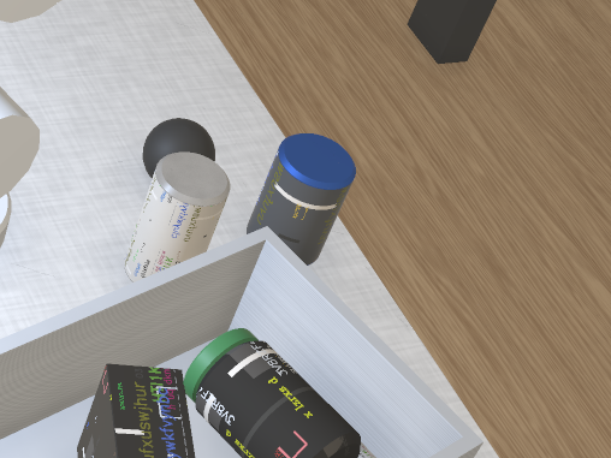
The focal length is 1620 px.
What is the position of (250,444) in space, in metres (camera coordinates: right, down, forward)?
(-0.040, 0.157, 1.177)

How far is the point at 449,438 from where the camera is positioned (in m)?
1.267

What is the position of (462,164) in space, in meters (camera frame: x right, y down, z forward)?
(0.285, -0.118, 2.955)

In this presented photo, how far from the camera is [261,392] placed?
3.873ft

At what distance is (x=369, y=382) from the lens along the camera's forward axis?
1312mm

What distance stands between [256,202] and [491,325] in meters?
1.220

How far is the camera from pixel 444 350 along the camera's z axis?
258.2 centimetres

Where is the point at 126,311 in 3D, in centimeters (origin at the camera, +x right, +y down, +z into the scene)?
(-14.0, 6.5, 126.0)

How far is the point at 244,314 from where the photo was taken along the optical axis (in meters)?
1.398

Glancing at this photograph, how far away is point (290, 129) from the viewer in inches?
112.98

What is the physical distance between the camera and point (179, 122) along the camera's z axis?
59.39 inches

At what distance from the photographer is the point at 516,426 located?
2510 mm

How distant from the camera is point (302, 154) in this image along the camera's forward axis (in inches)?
57.52
